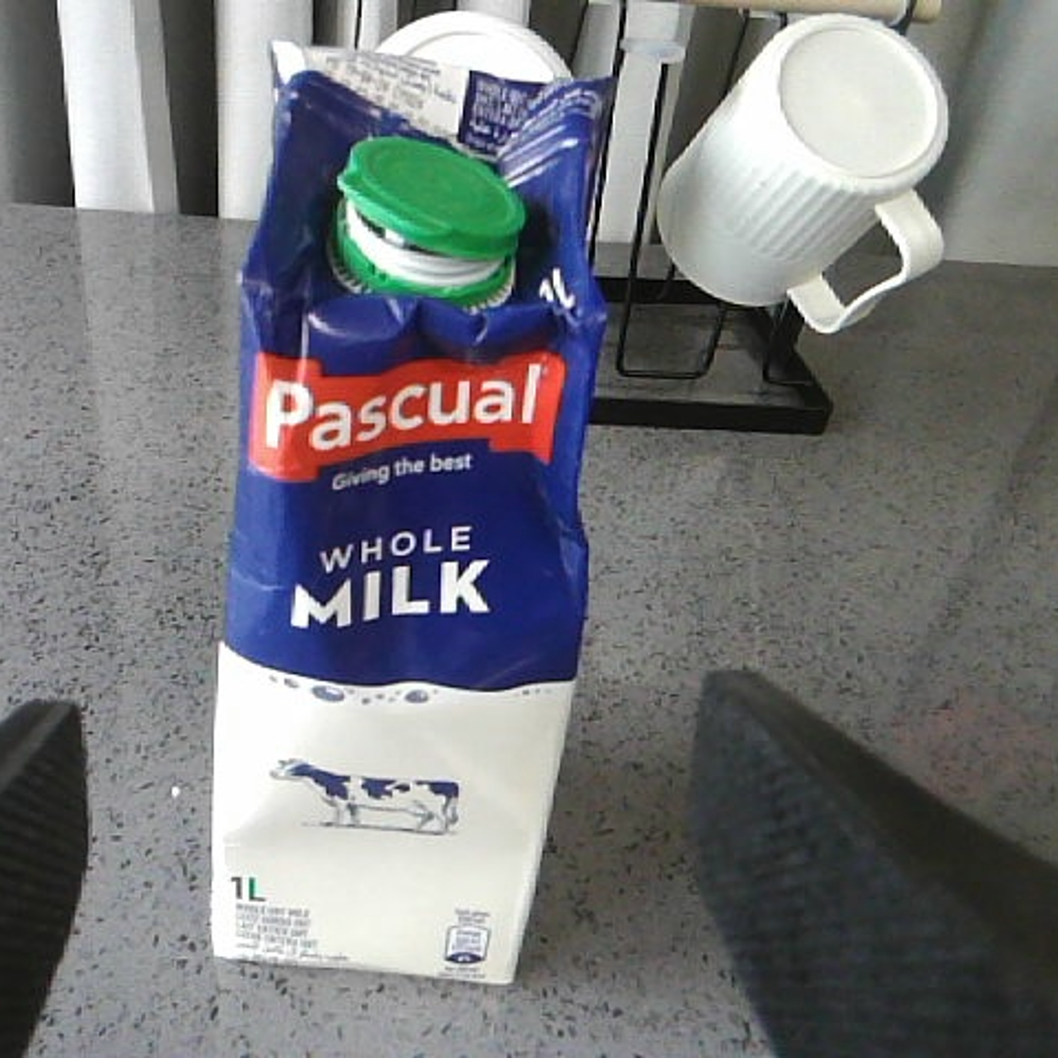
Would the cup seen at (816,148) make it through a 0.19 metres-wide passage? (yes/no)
Yes.
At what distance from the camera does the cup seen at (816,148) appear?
The cup seen at (816,148) sits about 0.392 metres away.
